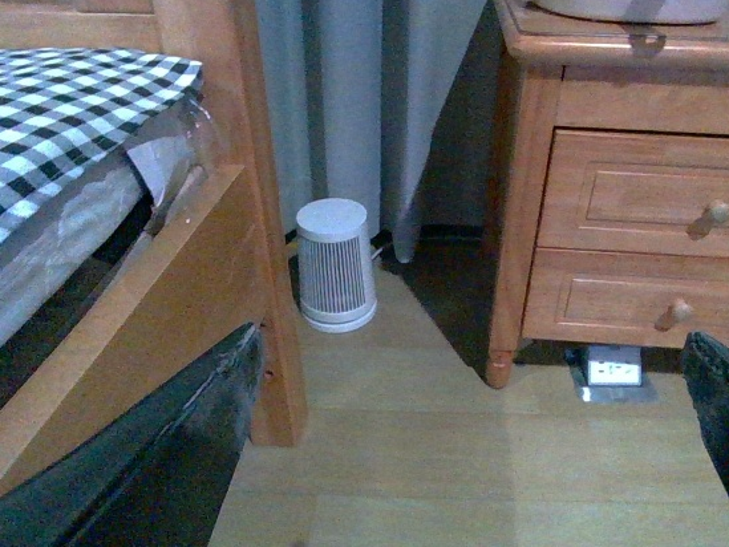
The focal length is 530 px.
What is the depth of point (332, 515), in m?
0.62
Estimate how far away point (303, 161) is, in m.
0.86
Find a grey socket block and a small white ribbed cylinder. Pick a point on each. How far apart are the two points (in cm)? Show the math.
Grey socket block: pixel (612, 372), depth ≈ 75.9 cm
Small white ribbed cylinder: pixel (332, 263), depth ≈ 83.4 cm
Offset in the image plane ≈ 44.2 cm
Depth offset = 83.4 − 75.9 = 7.5 cm
Distance = √(offset in the image plane² + depth offset²) = √(44.2² + 7.5²) = 44.8 cm
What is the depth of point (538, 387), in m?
0.78
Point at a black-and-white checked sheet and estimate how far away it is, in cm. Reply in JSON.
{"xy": [80, 109], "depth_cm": 30.7}
